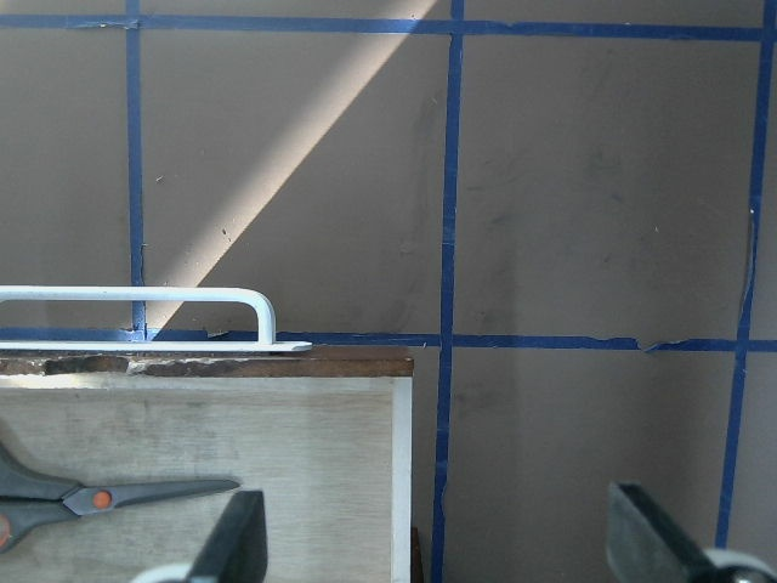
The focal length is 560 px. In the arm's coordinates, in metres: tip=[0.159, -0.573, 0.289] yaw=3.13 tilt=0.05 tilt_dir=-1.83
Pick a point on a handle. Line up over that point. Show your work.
Handle: pixel (265, 343)
Where the gripper would land: (413, 388)
Offset right in the image ≈ -0.079 m
Offset up in the image ≈ 0.024 m
Image right, in the arm's axes = (cos(yaw), sin(yaw)) = (cos(3.13), sin(3.13)) = (-1.000, 0.012)
Image up, in the arm's axes = (-sin(yaw), cos(yaw)) = (-0.012, -1.000)
Move = offset right · image right + offset up · image up = -0.079 · (-1.000, 0.012) + 0.024 · (-0.012, -1.000) = (0.079, -0.025) m
Target = tip + move = (0.159, -0.573) + (0.079, -0.025) = (0.238, -0.598) m
Length of the move = √(0.079² + (-0.025)²) = 0.083 m
Lined up before the move (within 0.02 m)? 0.083 ≥ 0.02, so no
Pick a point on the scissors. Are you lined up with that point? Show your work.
Scissors: pixel (37, 498)
Where the gripper would land: (413, 388)
Offset right in the image ≈ -0.222 m
Offset up in the image ≈ -0.069 m
Image right, in the arm's axes = (cos(yaw), sin(yaw)) = (cos(3.13), sin(3.13)) = (-1.000, 0.012)
Image up, in the arm's axes = (-sin(yaw), cos(yaw)) = (-0.012, -1.000)
Move = offset right · image right + offset up · image up = -0.222 · (-1.000, 0.012) + (-0.069) · (-0.012, -1.000) = (0.223, 0.066) m
Target = tip + move = (0.159, -0.573) + (0.223, 0.066) = (0.382, -0.507) m
Length of the move = √(0.223² + 0.066²) = 0.233 m
Lined up (within 0.02 m)? 0.233 ≥ 0.02, so no
